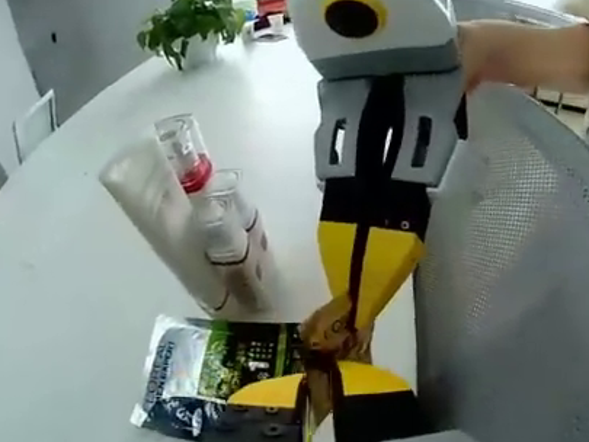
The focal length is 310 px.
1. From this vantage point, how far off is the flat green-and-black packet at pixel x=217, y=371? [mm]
Close to 234 millimetres.
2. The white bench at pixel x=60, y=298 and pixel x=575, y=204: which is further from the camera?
Looks like the white bench at pixel x=60, y=298.
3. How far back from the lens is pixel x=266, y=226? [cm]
Roughly 34.7 centimetres from the viewpoint.
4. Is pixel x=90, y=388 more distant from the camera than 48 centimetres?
No
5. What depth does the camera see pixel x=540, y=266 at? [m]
Depth: 0.171 metres.
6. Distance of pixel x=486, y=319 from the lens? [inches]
The depth is 8.2 inches.
